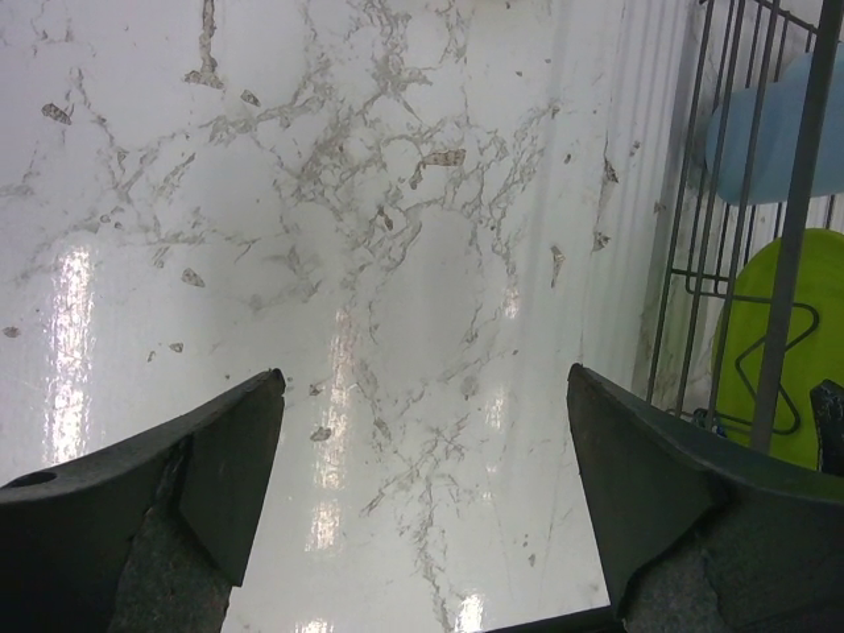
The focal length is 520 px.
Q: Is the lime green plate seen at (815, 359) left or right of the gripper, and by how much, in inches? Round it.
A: 9 in right.
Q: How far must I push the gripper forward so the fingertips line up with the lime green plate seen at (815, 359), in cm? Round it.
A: 10 cm.
